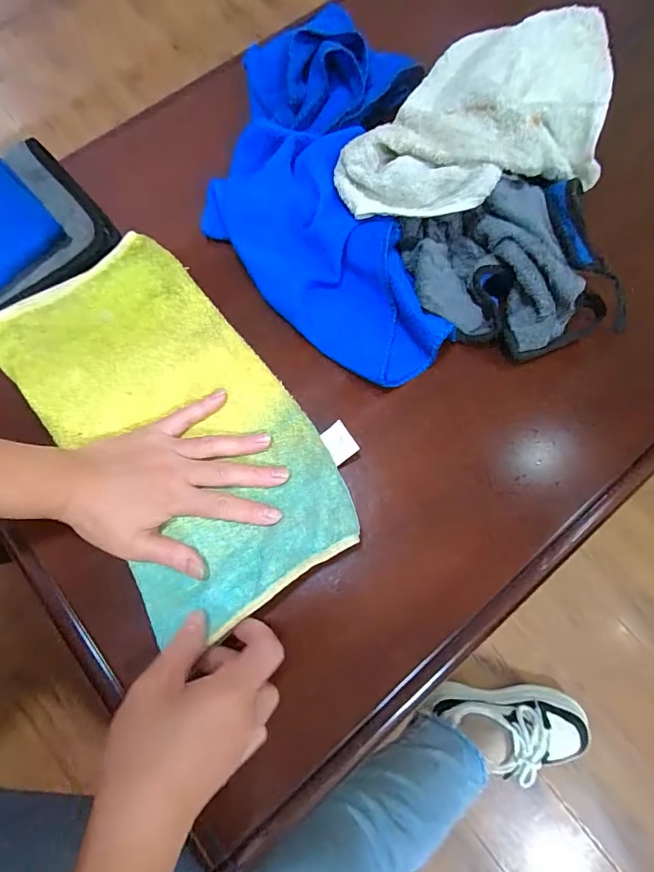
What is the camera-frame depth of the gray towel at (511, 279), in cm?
36.7
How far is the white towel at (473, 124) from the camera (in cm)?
36.5
